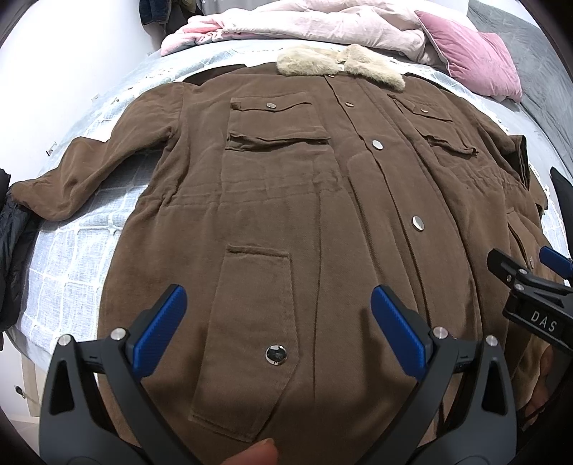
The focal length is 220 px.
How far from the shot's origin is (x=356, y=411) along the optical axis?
92 mm

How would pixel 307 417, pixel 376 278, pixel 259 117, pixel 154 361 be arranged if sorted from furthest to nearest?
pixel 259 117 > pixel 376 278 > pixel 307 417 > pixel 154 361

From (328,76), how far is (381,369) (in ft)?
1.335

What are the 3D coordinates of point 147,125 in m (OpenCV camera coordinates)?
(-0.172, -0.138, 0.231)

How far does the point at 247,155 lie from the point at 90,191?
208 mm

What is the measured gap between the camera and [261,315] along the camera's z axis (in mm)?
130

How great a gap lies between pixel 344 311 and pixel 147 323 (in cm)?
11.1

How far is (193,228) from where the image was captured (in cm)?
16.0

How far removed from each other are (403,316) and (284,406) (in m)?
0.083

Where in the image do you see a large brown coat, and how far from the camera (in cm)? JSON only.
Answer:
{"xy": [286, 200], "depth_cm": 17.1}

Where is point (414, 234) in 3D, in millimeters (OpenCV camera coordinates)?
(106, 3, 150)

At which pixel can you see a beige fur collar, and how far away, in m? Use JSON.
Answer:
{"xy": [336, 64], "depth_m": 0.308}

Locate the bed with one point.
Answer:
(64, 264)

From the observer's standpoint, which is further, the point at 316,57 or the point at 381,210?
the point at 316,57

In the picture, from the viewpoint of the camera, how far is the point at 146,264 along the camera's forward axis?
14.3 cm

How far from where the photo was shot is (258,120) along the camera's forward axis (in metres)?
0.225

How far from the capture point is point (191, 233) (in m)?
0.158

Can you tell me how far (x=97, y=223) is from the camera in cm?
18.0

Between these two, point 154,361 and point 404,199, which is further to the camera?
point 404,199

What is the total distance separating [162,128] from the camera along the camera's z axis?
0.224 meters
